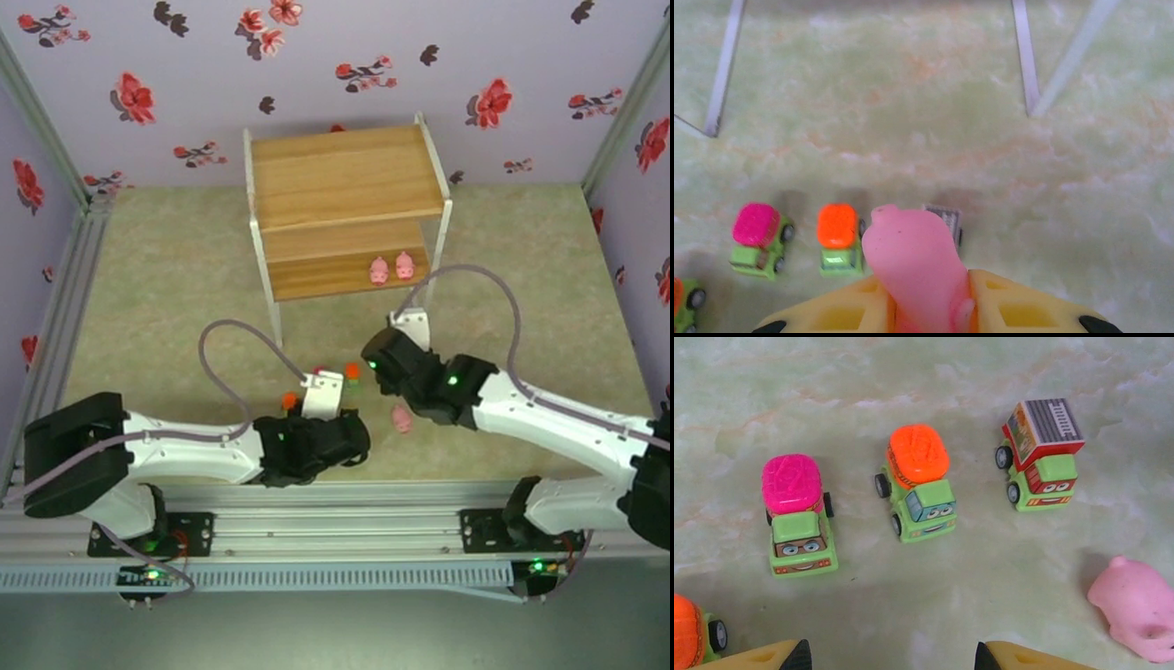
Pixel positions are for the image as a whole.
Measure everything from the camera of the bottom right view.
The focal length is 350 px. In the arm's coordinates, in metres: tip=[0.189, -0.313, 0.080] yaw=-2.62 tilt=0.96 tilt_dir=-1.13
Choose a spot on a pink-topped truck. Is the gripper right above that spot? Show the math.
Pink-topped truck: at (796, 516)
Spot straight below the gripper: (876, 658)
Offset right in the picture ~ -0.038 m
Offset up in the picture ~ 0.053 m
Picture right, in the arm's axes = (cos(yaw), sin(yaw)) = (cos(-2.62), sin(-2.62)) = (-0.867, -0.498)
Picture up, in the arm's axes = (-sin(yaw), cos(yaw)) = (0.498, -0.867)
Move = offset right * picture right + offset up * picture up = -0.038 * (-0.867, -0.498) + 0.053 * (0.498, -0.867) = (0.059, -0.027) m
Goal = tip + move = (0.189, -0.313) + (0.059, -0.027) = (0.248, -0.340) m
Length of the move = sqrt(0.059**2 + (-0.027)**2) = 0.065 m
Lined up (within 0.02 m)? 0.065 >= 0.02, so no
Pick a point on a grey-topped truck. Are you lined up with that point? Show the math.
Grey-topped truck: at (1041, 453)
Spot straight below the gripper: (876, 658)
Offset right in the picture ~ 0.075 m
Offset up in the picture ~ 0.093 m
Picture right, in the arm's axes = (cos(yaw), sin(yaw)) = (cos(-2.62), sin(-2.62)) = (-0.867, -0.498)
Picture up, in the arm's axes = (-sin(yaw), cos(yaw)) = (0.498, -0.867)
Move = offset right * picture right + offset up * picture up = 0.075 * (-0.867, -0.498) + 0.093 * (0.498, -0.867) = (-0.019, -0.118) m
Goal = tip + move = (0.189, -0.313) + (-0.019, -0.118) = (0.170, -0.431) m
Length of the move = sqrt((-0.019)**2 + (-0.118)**2) = 0.120 m
Lined up (within 0.02 m)? 0.120 >= 0.02, so no
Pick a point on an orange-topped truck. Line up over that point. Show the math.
Orange-topped truck: at (917, 484)
Spot straight below the gripper: (876, 658)
Offset right in the picture ~ 0.014 m
Offset up in the picture ~ 0.073 m
Picture right, in the arm's axes = (cos(yaw), sin(yaw)) = (cos(-2.62), sin(-2.62)) = (-0.867, -0.498)
Picture up, in the arm's axes = (-sin(yaw), cos(yaw)) = (0.498, -0.867)
Move = offset right * picture right + offset up * picture up = 0.014 * (-0.867, -0.498) + 0.073 * (0.498, -0.867) = (0.024, -0.070) m
Goal = tip + move = (0.189, -0.313) + (0.024, -0.070) = (0.213, -0.383) m
Length of the move = sqrt(0.024**2 + (-0.070)**2) = 0.074 m
Lined up already (within 0.02 m)? 0.074 >= 0.02, so no
